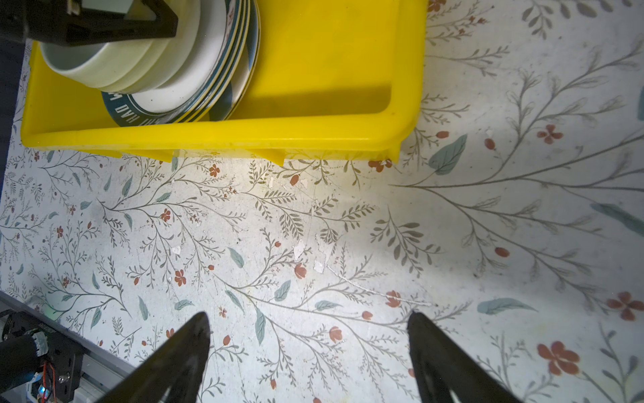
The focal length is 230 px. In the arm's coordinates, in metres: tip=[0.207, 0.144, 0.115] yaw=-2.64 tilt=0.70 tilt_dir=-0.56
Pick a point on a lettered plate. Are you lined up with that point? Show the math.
Lettered plate: at (129, 115)
Spot straight below the gripper: (354, 277)
Offset right in the image ≈ -0.225 m
Offset up in the image ≈ 0.150 m
Image right, in the arm's axes = (cos(yaw), sin(yaw)) = (cos(-2.64), sin(-2.64)) = (-0.877, -0.481)
Image up, in the arm's axes = (-sin(yaw), cos(yaw)) = (0.481, -0.877)
Move = offset right × image right + offset up × image up = -0.225 × (-0.877, -0.481) + 0.150 × (0.481, -0.877) = (0.269, -0.023) m
New position = tip + move = (0.207, 0.144) + (0.269, -0.023) = (0.476, 0.121) m
Length of the move = √(0.269² + (-0.023)²) = 0.270 m
Lined up (within 0.02 m)? 0.270 ≥ 0.02, so no
